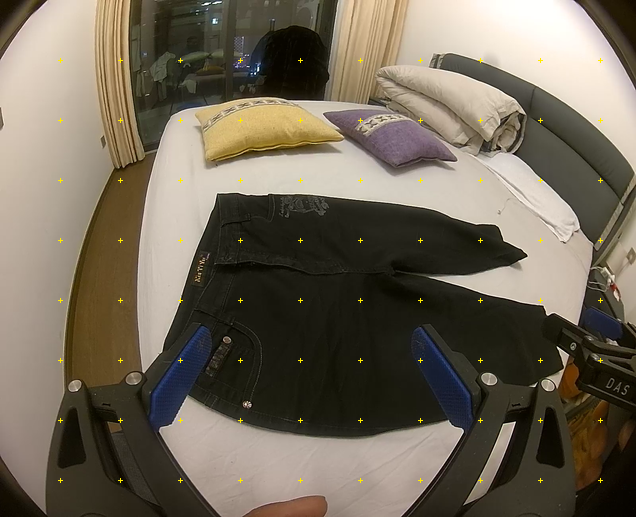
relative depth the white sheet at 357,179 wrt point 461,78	-12.9 inches
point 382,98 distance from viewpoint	74.5 inches
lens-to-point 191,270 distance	13.9 inches
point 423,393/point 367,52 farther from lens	point 367,52
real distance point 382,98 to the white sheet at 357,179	74.3 inches
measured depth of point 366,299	14.5 inches
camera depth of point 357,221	19.6 inches
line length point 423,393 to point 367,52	101.5 inches
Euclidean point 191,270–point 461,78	63.7 inches
